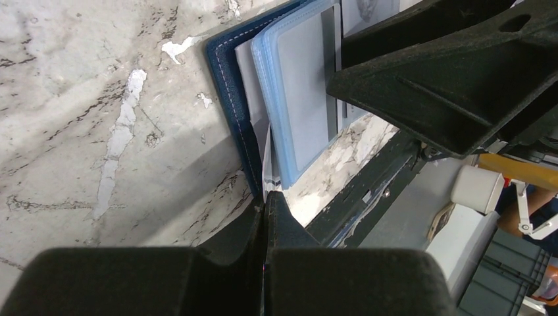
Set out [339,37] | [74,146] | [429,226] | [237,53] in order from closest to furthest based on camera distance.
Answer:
[74,146] < [237,53] < [339,37] < [429,226]

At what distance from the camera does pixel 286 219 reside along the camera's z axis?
0.10 m

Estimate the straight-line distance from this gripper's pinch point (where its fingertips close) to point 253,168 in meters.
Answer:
0.02

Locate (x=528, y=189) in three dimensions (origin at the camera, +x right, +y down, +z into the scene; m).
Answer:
(0.999, 0.114, 1.145)

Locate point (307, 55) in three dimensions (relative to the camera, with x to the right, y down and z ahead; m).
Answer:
(0.014, -0.056, 0.151)

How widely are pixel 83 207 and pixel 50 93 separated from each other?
0.04 meters

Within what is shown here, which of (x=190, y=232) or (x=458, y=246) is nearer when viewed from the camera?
(x=190, y=232)

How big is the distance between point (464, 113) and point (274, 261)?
0.14 meters

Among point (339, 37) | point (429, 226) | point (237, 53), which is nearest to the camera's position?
point (237, 53)

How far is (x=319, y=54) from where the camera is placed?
159 mm

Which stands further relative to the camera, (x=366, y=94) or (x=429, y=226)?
(x=429, y=226)

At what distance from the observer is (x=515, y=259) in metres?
2.06

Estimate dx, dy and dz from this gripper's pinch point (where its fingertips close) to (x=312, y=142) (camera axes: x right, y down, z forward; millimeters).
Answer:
(27, -31, 34)

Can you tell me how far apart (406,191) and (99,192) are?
413 millimetres

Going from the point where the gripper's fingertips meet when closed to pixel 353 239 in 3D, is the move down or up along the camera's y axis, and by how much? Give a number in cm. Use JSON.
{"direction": "down", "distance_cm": 7.5}

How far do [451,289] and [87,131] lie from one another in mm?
2551

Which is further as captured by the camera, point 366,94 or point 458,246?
point 458,246

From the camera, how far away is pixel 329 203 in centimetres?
26.7

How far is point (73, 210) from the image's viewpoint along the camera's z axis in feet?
0.36

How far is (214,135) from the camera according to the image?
0.14 meters

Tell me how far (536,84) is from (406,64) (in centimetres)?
5.1

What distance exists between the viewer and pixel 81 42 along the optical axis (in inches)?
3.65

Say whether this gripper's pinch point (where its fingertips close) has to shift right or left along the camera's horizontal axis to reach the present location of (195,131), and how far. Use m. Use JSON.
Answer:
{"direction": "left", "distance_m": 0.034}

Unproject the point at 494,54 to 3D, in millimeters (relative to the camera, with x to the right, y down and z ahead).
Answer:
(91, -46, 120)

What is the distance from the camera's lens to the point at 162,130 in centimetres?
12.4

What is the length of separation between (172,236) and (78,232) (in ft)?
0.15

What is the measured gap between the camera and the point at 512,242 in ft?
7.03
